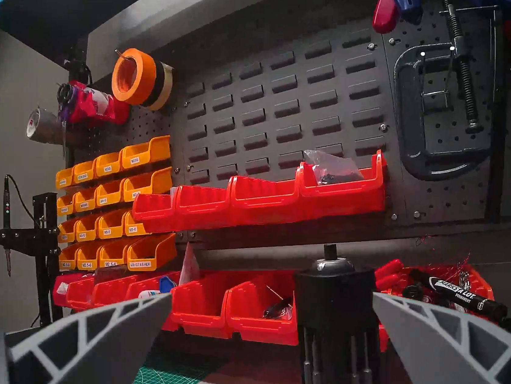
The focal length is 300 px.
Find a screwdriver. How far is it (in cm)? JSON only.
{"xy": [342, 382], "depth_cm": 20.4}
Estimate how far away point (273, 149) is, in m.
0.58
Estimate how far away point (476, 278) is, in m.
0.33
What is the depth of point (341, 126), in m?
0.52
